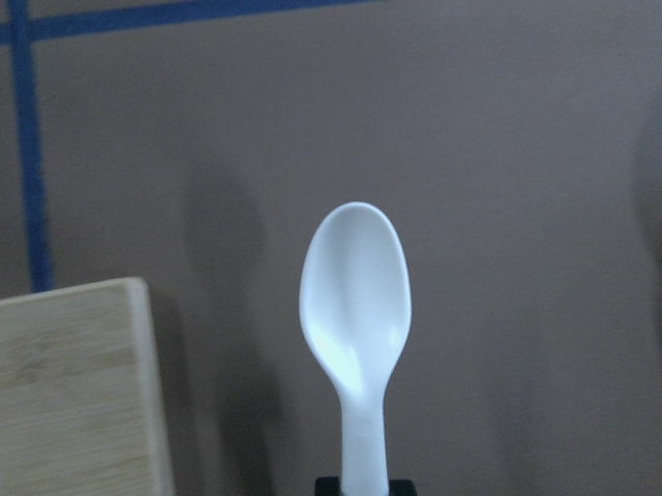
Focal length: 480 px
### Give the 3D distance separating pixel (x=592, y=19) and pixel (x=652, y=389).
about 18.8 centimeters

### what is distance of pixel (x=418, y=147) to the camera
about 23.5 centimeters

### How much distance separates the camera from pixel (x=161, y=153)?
about 22.5 centimeters

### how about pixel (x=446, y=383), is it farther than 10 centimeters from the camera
yes

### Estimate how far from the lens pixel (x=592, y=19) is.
about 24.3 centimeters

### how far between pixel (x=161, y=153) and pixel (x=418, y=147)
about 12.2 centimeters

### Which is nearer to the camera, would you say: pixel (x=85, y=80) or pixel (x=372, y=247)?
pixel (x=372, y=247)

